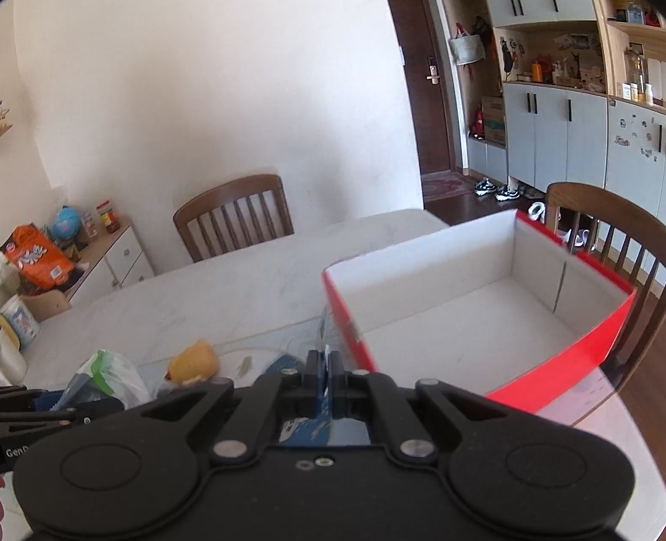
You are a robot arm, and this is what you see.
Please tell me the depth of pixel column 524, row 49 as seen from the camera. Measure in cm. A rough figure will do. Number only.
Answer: 169
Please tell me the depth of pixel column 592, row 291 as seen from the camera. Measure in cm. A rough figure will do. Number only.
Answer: 26
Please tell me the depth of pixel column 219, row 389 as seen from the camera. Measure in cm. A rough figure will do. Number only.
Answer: 8
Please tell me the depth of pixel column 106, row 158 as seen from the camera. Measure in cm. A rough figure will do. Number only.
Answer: 101
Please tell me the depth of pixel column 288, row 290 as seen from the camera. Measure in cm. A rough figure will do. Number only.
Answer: 52
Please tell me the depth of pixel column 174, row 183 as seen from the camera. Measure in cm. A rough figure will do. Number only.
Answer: 114
